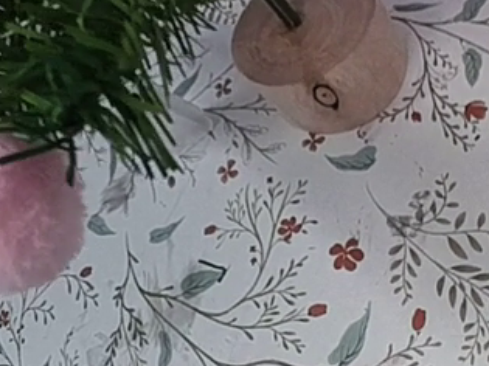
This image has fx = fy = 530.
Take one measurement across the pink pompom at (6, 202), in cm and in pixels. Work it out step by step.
Real size ≈ 4.7 cm
Opposite edges: (6, 135), (6, 292)
Size in the image = 292 − 135 = 157 px
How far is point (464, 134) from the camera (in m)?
0.224
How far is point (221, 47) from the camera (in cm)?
35.1
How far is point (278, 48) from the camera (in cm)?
24.8
